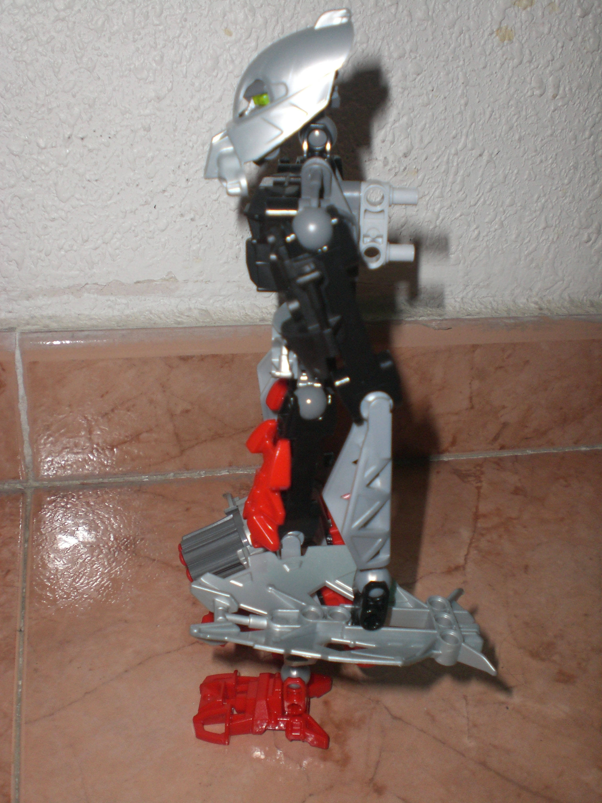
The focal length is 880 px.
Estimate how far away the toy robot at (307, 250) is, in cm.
26.8
